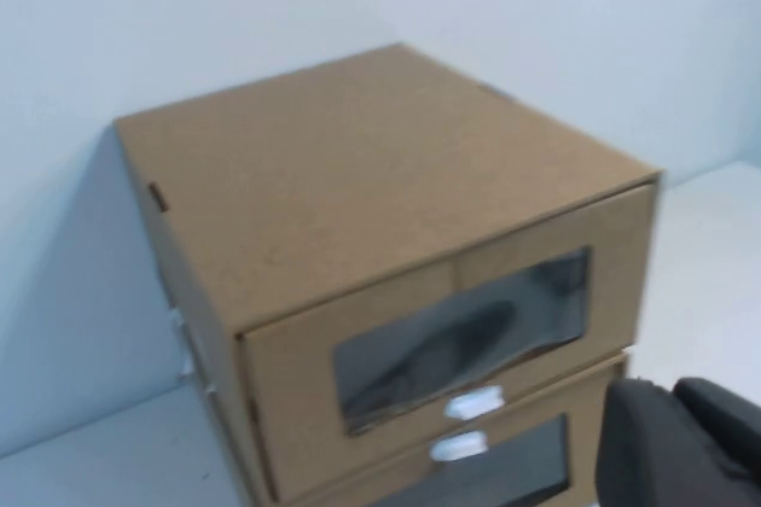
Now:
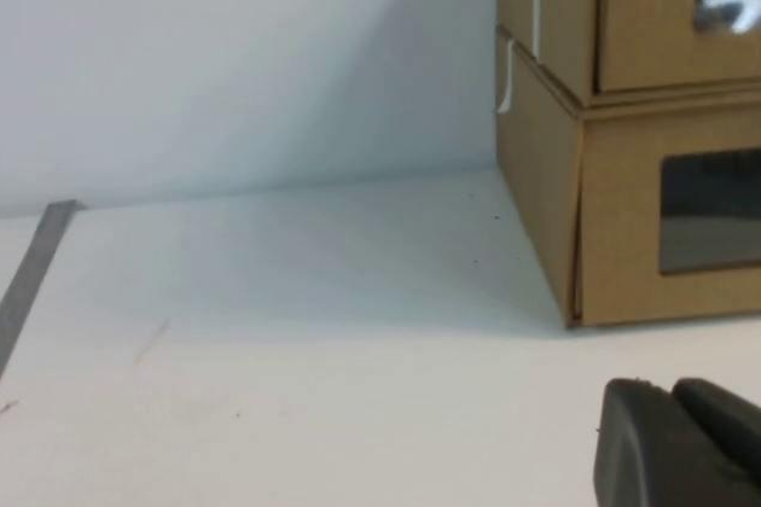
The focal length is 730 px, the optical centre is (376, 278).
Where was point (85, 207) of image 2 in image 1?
out of view
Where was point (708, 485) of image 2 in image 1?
on the gripper
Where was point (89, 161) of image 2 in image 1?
out of view
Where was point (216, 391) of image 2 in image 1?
out of view
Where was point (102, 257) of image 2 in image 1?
out of view
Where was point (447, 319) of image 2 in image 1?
out of view
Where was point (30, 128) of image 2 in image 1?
out of view
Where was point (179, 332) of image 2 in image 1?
out of view
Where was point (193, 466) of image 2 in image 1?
out of view
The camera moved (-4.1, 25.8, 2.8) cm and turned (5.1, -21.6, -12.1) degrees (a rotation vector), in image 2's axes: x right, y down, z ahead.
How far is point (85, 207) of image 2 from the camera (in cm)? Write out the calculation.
In image 1: out of view, so can't triangulate
Estimated depth ≈ 65.3 cm
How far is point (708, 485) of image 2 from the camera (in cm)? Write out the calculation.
In image 1: it moves with the camera, so can't triangulate
Estimated depth ≈ 8.3 cm
